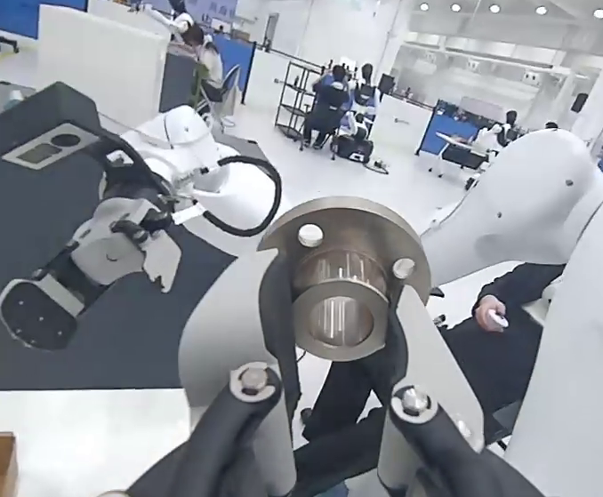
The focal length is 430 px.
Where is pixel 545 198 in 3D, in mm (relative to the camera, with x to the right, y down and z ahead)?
(237, -49, 401)

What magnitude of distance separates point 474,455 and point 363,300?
2.37 inches

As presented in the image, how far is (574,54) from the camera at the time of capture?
6024mm

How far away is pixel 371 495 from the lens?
1.35 m

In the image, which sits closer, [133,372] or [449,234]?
[449,234]

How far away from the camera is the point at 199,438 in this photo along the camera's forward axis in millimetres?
79

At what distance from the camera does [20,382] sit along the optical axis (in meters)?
1.29

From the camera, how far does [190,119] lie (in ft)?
1.51

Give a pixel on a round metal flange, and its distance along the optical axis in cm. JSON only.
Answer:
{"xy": [333, 235], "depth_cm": 13.5}

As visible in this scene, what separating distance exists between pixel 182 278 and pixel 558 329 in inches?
42.41

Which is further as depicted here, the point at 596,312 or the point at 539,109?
the point at 539,109

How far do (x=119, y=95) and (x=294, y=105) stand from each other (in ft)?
17.96

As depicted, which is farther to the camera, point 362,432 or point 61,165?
point 362,432

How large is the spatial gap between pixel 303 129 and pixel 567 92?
3.85 m

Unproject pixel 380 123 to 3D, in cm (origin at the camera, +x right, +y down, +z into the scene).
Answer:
(128.9, -203.4, 709.8)

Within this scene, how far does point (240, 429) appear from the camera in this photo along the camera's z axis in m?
0.08

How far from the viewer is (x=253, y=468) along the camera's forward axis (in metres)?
0.09

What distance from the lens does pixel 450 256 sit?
498 mm
